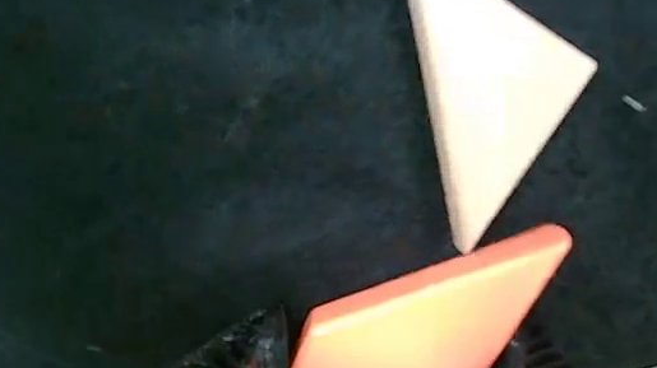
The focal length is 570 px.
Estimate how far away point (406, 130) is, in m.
0.098
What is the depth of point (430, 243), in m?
0.108
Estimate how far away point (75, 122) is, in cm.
9.6
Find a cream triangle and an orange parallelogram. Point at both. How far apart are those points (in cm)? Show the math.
Cream triangle: at (485, 93), depth ≈ 9.2 cm
Orange parallelogram: at (421, 335), depth ≈ 11.4 cm
Difference in the image plane ≈ 4.2 cm
Depth difference = 11.4 − 9.2 = 2.2 cm
Distance = √(difference in the image plane² + depth difference²) = √(4.2² + 2.2²) = 4.7 cm
